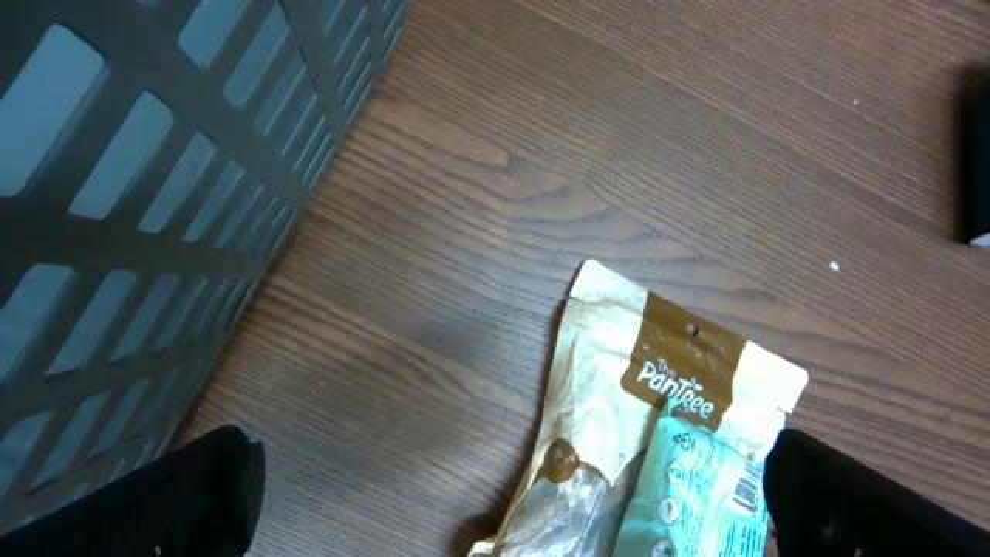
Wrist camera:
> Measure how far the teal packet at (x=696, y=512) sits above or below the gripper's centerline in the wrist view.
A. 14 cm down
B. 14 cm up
A. 14 cm down
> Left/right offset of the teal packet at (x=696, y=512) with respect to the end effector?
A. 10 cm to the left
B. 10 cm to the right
B. 10 cm to the right
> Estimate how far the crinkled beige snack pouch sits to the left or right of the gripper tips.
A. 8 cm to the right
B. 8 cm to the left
A. 8 cm to the right
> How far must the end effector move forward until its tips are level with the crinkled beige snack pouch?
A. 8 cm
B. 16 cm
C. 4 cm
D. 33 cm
B. 16 cm
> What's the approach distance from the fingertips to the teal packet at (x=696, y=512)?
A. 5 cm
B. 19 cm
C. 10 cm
C. 10 cm
